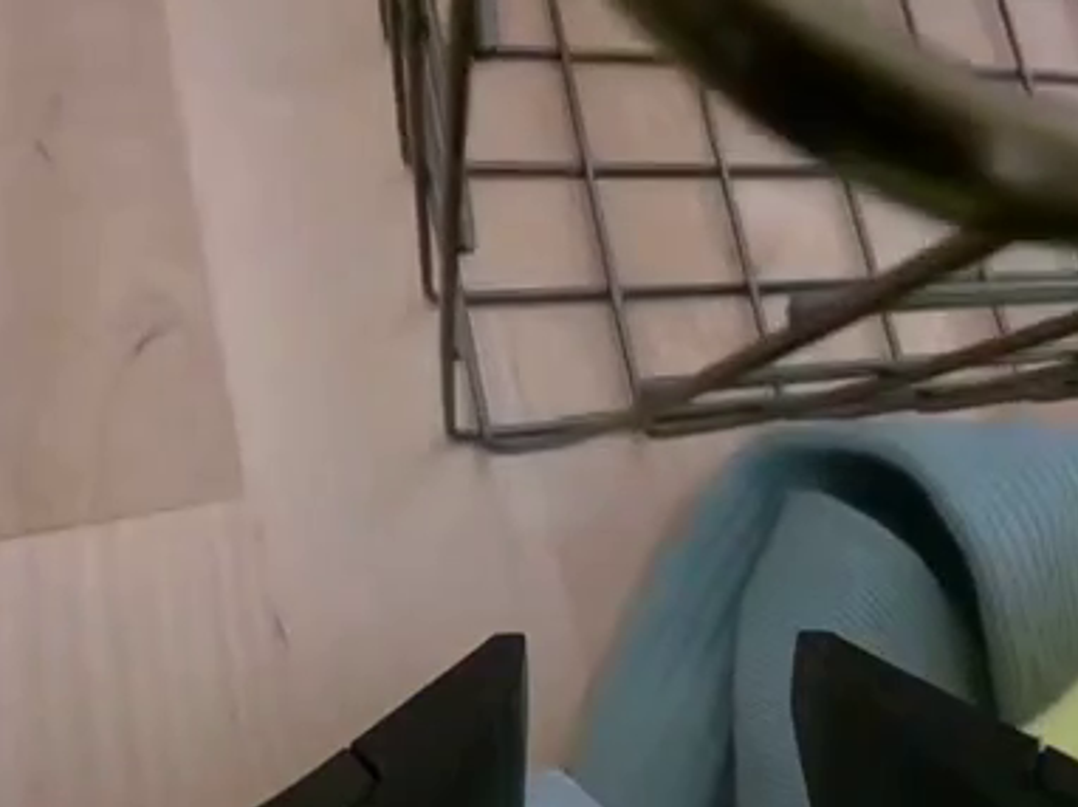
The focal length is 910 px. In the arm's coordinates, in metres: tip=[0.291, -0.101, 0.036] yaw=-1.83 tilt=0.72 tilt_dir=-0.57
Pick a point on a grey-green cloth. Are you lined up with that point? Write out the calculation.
Grey-green cloth: at (969, 545)
Where the gripper would land if lowered vertically: (569, 706)
Error right in the picture ≈ 0.053 m
Error up in the picture ≈ 0.021 m
Picture right, in the arm's axes = (cos(yaw), sin(yaw)) = (cos(-1.83), sin(-1.83)) = (-0.256, -0.967)
Picture up, in the arm's axes = (-sin(yaw), cos(yaw)) = (0.967, -0.256)
Move = error right × picture right + error up × picture up = 0.053 × (-0.256, -0.967) + 0.021 × (0.967, -0.256) = (0.007, -0.057) m
New position = tip + move = (0.291, -0.101) + (0.007, -0.057) = (0.298, -0.158) m
Distance to move = √(0.007² + (-0.057)²) = 0.057 m
Lined up (within 0.02 m)? 0.057 ≥ 0.02, so no
